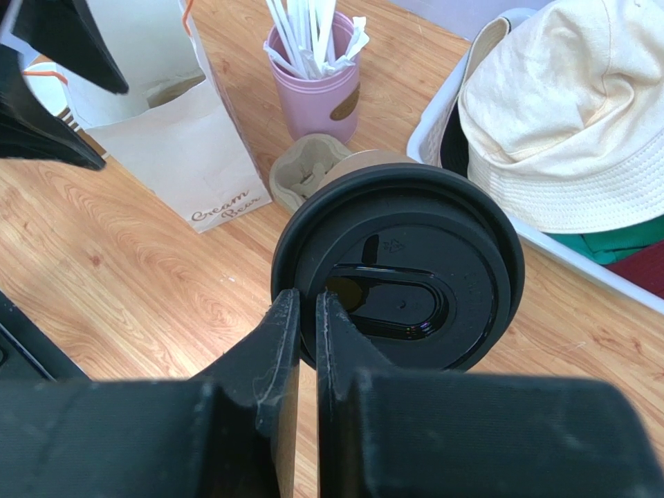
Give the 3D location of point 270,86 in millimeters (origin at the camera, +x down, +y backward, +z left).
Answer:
(-248, -673, 94)

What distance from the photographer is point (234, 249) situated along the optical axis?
1.967 feet

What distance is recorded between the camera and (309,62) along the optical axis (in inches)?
21.74

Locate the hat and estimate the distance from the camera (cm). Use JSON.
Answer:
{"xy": [617, 104], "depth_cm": 42.1}

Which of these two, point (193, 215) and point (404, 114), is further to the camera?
point (404, 114)

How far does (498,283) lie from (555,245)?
364 mm

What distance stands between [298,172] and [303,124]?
62 mm

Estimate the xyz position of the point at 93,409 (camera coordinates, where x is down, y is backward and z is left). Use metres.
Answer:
(0.012, -0.032, 0.018)

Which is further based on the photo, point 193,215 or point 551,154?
point 193,215

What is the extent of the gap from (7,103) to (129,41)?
379 millimetres

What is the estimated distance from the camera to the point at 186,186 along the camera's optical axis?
18.62 inches

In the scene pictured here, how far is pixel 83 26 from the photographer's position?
0.266 m

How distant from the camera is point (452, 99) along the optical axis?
1.757ft

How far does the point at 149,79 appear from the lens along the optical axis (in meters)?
0.611

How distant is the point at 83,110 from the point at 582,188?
0.467 metres

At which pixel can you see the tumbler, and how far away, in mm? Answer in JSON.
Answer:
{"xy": [316, 88], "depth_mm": 500}

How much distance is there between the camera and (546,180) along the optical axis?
0.464 m

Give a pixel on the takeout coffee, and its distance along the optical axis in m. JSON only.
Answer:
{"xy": [399, 264], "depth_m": 0.150}

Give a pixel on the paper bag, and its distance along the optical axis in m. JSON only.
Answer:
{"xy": [181, 156], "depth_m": 0.419}

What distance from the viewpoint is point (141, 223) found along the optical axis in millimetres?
618

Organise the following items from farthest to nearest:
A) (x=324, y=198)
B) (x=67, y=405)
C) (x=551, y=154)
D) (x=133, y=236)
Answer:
1. (x=133, y=236)
2. (x=551, y=154)
3. (x=324, y=198)
4. (x=67, y=405)
